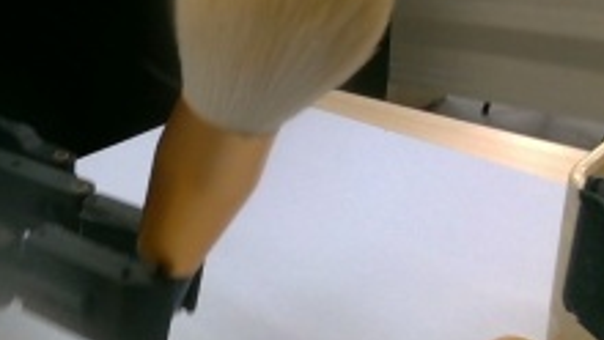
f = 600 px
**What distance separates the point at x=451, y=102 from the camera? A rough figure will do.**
approximately 2.16 metres

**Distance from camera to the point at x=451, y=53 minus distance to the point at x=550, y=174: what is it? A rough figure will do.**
approximately 1.28 metres

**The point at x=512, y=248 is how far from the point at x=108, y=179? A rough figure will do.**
approximately 0.31 metres

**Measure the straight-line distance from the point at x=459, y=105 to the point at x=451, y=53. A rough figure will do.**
approximately 0.45 metres

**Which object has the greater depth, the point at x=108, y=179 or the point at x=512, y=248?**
the point at x=108, y=179

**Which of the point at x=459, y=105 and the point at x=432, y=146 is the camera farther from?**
the point at x=459, y=105

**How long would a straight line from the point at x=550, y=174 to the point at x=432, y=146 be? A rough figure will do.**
approximately 0.09 metres

